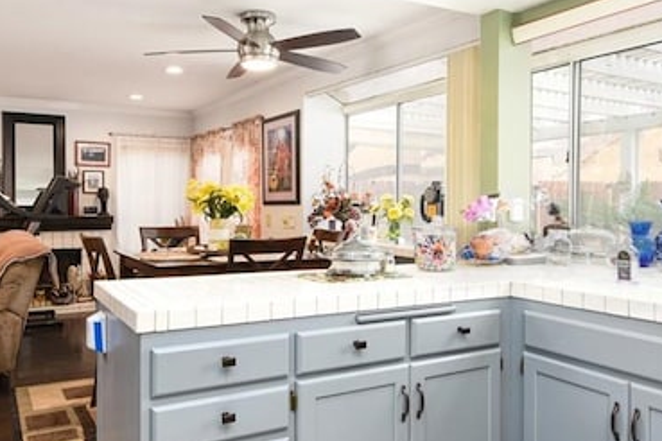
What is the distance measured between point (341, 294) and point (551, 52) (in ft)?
7.05

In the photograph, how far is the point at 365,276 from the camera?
7.63ft

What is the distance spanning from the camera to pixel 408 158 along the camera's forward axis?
4.80 meters

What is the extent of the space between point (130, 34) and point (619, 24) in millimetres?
3195

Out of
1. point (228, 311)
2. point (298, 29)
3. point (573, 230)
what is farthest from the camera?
point (298, 29)

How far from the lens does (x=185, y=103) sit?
7.14 metres

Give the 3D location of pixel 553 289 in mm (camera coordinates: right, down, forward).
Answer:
(815, 254, 2221)

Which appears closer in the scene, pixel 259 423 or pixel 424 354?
pixel 259 423

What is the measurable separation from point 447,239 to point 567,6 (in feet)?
4.39

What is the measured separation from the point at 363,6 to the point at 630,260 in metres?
2.25

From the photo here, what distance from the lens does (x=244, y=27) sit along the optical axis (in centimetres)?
400

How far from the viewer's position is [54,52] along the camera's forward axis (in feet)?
15.5

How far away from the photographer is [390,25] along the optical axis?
163 inches

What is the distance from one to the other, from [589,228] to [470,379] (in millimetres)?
1364

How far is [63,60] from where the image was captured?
497 centimetres

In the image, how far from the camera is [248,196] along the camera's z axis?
4.38 meters

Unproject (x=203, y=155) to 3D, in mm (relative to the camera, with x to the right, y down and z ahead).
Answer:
(-1623, -830, 7378)

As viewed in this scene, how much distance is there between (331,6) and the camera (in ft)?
12.2

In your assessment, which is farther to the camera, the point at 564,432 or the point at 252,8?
the point at 252,8

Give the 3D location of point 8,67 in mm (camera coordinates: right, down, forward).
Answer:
(-2940, -1395, 5192)

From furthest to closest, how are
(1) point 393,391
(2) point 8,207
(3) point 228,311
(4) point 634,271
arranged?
(2) point 8,207 → (4) point 634,271 → (1) point 393,391 → (3) point 228,311

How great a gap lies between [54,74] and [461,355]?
491 cm

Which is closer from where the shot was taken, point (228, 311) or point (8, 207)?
point (228, 311)
